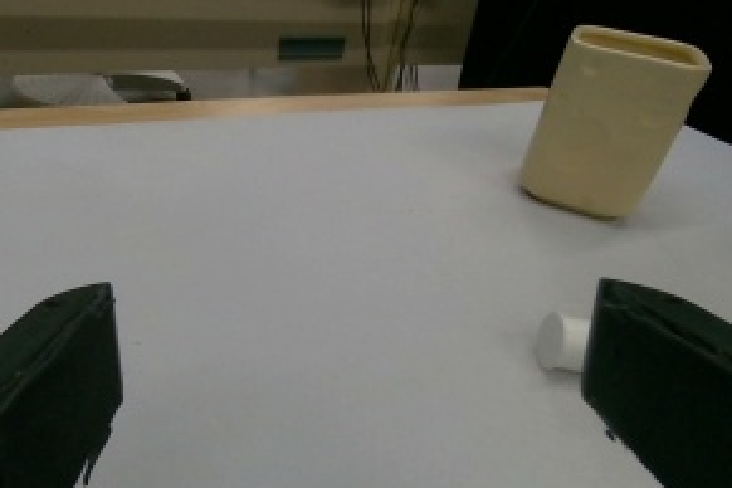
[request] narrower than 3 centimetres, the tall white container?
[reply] no
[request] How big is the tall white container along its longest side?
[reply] Roughly 13.1 centimetres at its longest.
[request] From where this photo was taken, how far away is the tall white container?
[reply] 33.2 centimetres.
